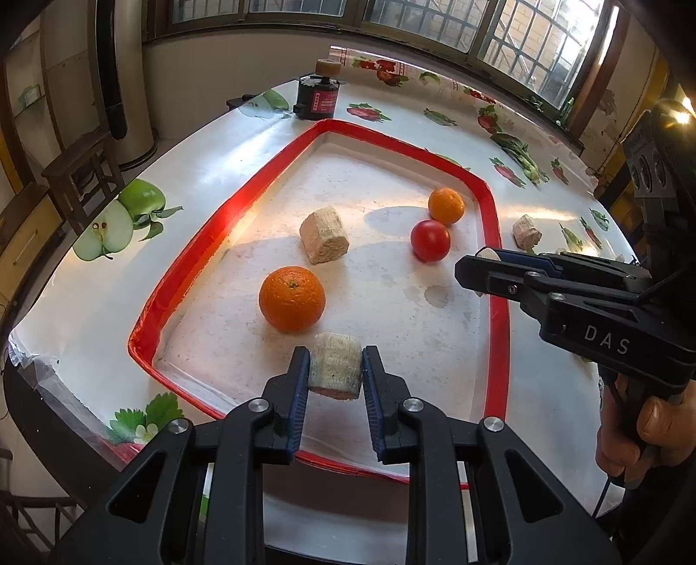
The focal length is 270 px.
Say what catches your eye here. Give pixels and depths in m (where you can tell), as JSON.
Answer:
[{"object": "red tomato", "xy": [429, 240], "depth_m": 0.187}, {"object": "beige chunk", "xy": [325, 235], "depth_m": 0.167}, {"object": "fruit-print tablecloth", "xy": [100, 226]}]

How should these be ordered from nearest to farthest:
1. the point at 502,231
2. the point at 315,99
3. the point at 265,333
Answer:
the point at 265,333 → the point at 502,231 → the point at 315,99

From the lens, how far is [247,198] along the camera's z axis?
0.599 ft

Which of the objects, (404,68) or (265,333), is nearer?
(265,333)

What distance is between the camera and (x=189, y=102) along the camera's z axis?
128.0 centimetres

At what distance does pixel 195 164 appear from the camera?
217mm

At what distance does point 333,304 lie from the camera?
17.0cm

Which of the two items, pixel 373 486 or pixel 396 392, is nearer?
pixel 396 392

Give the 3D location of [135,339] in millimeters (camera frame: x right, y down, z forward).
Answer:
(-100, 27, 105)

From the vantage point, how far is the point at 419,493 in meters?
0.046

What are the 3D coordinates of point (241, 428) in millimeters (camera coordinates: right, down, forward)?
(-27, 42, 67)

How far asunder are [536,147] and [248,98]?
3.818 feet

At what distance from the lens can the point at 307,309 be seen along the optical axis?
0.137 metres

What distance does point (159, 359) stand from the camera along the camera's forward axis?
0.128 m

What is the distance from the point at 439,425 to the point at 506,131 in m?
0.740

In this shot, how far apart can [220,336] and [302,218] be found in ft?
0.368

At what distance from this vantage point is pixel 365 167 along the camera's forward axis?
266 mm

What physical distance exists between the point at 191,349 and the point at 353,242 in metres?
0.137
